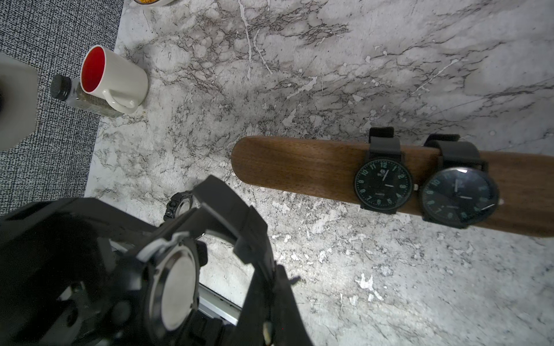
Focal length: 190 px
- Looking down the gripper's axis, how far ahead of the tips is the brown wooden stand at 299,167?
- Ignoring sideways offset, the brown wooden stand at 299,167 is ahead of the fingertips along the gripper's axis by 10.0 centimeters.
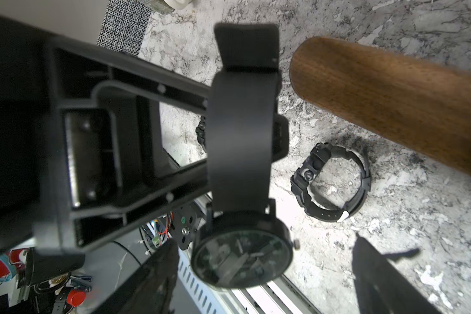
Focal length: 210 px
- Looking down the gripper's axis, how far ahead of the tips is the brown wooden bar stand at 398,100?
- Ignoring sideways offset, the brown wooden bar stand at 398,100 is ahead of the fingertips along the gripper's axis by 6.5 centimeters.
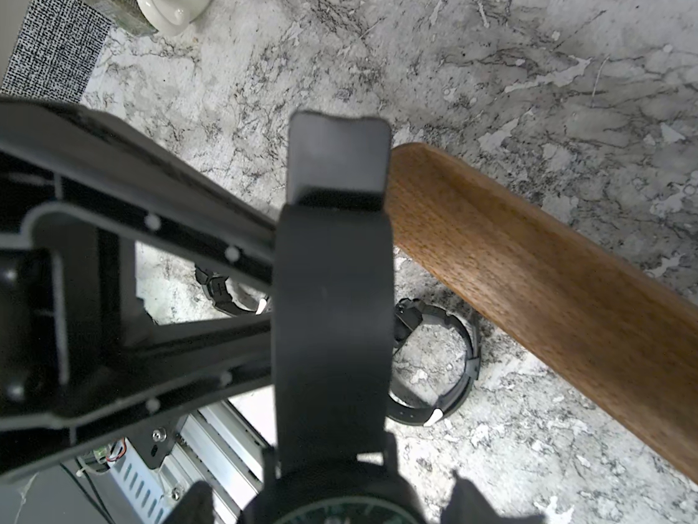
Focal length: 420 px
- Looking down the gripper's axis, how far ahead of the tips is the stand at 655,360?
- Ignoring sideways offset, the stand at 655,360 is ahead of the fingertips along the gripper's axis by 6.3 centimeters.
